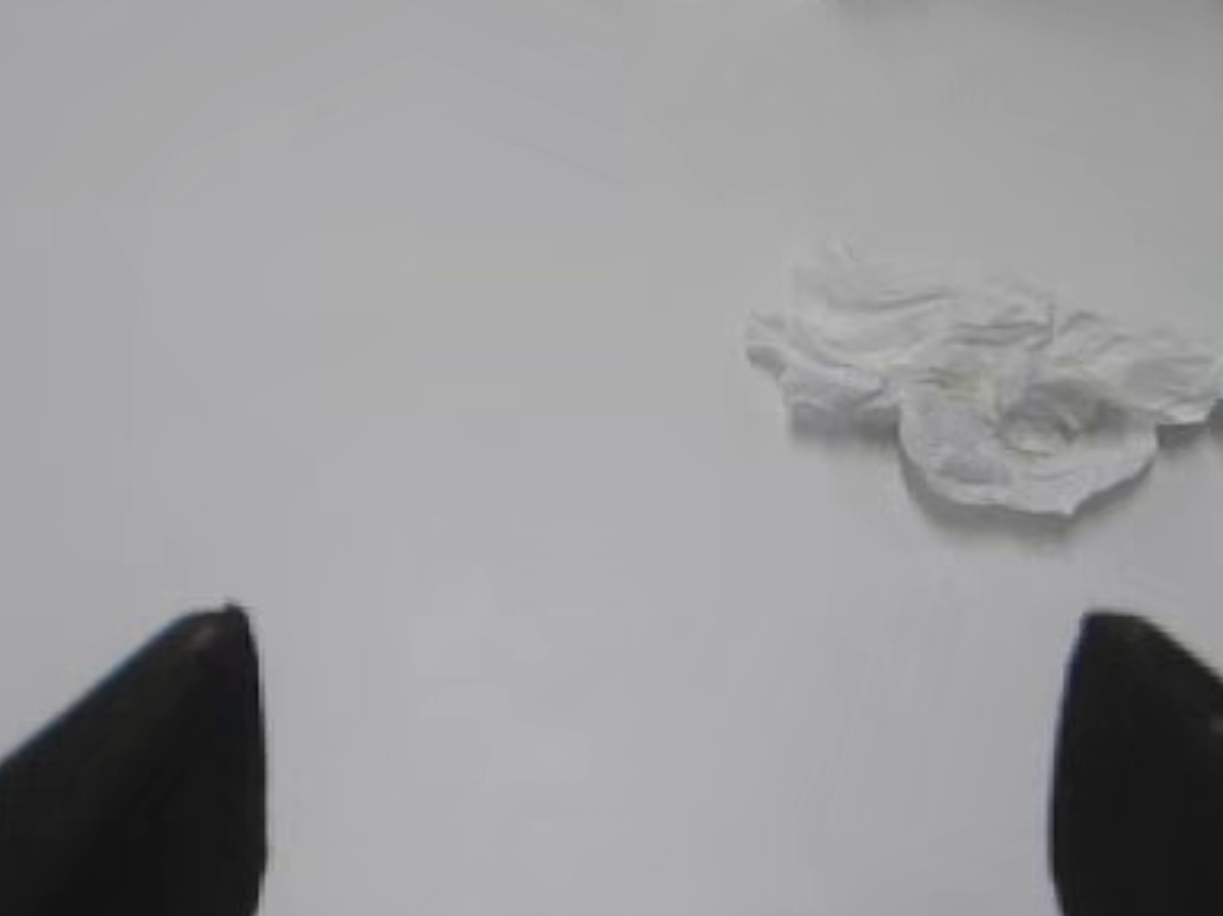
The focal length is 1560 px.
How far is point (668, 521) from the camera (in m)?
0.383
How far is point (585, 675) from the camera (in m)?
0.365
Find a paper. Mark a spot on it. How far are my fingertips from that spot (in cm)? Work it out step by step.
Where the fingertips would meet: at (661, 737), depth: about 12.0 cm
Paper: at (1023, 400), depth: about 37.9 cm
Forward = object depth - fingertip depth = 37.9 - 12.0 = 25.9 cm
Right of the fingertips: about 9.2 cm
Down from the fingertips: about -1.1 cm
Total distance = sqrt(forward^2 + right^2 + down^2) = sqrt(25.9^2 + 9.2^2 + (-1.1)^2) = 27.5 cm
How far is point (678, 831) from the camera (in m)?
0.347
